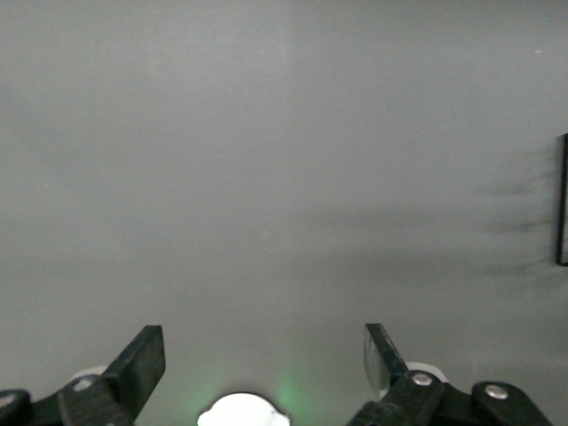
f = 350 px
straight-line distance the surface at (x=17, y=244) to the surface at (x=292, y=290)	510 mm
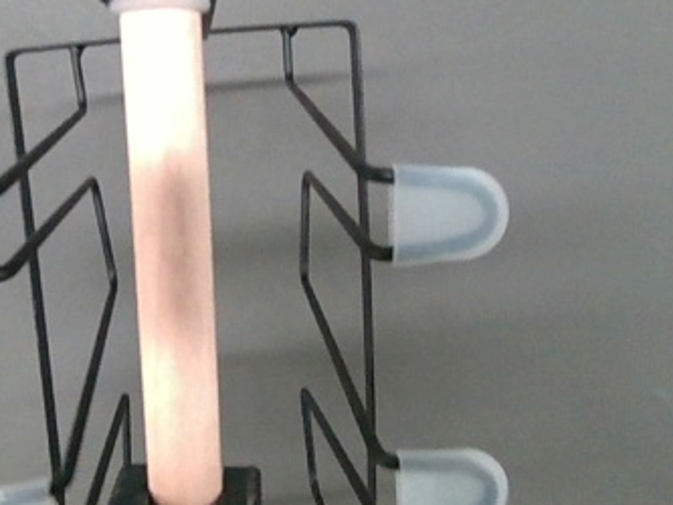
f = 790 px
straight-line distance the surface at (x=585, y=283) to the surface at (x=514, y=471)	118 mm
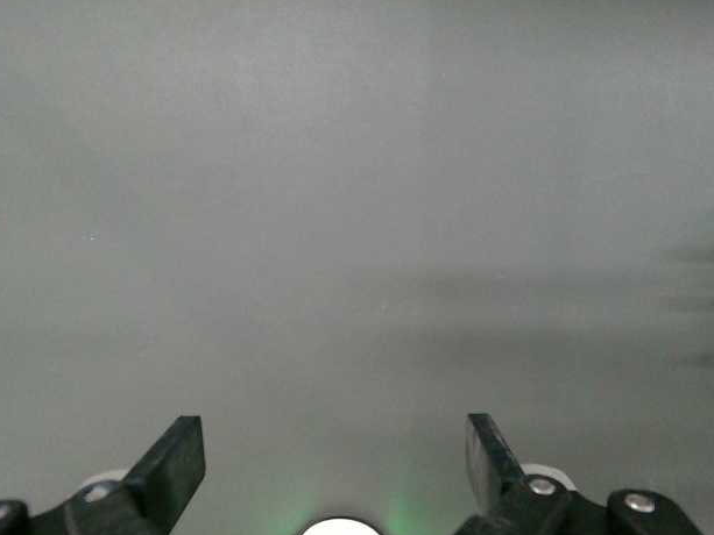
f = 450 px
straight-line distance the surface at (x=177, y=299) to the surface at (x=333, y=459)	319 mm
